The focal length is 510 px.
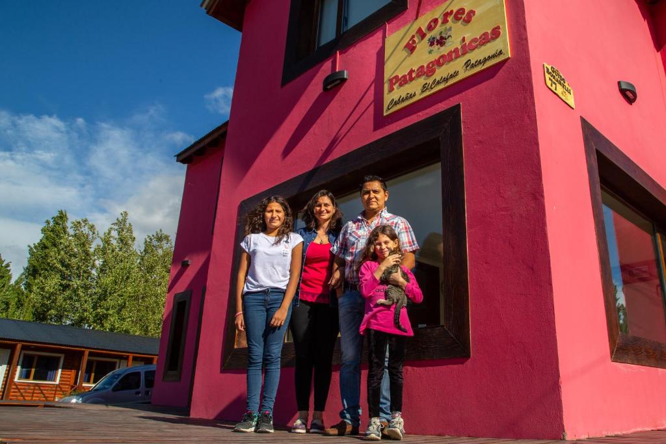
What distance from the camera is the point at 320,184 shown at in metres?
5.36

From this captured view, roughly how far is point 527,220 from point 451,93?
1.40 metres

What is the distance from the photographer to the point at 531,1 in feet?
13.5

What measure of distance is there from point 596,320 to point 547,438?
1.03m

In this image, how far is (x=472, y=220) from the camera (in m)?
3.74

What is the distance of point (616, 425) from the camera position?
341 cm

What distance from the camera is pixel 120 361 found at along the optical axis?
2758cm

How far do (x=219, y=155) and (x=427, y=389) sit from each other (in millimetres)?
9277

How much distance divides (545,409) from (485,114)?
2157 mm

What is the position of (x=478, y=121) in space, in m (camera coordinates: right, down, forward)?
(1.13, -0.78, 3.96)

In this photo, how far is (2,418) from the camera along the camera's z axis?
11.7ft

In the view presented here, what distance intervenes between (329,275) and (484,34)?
2.33 metres

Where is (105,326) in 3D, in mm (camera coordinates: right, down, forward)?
(-14057, 6435, 31406)

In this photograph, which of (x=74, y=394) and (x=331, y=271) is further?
(x=74, y=394)

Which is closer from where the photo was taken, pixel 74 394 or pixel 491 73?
pixel 491 73

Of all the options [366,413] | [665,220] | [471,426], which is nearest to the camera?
[471,426]

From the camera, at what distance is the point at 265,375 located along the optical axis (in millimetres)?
3602

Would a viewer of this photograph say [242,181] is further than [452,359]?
Yes

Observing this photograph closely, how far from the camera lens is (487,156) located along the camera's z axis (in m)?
3.80

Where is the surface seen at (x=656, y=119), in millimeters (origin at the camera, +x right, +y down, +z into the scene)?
(3853, -1224, 6047)

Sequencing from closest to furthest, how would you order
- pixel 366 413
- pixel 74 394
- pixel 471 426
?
1. pixel 471 426
2. pixel 366 413
3. pixel 74 394

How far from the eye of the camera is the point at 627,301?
4.89 metres

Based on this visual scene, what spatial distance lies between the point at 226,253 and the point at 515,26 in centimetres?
418
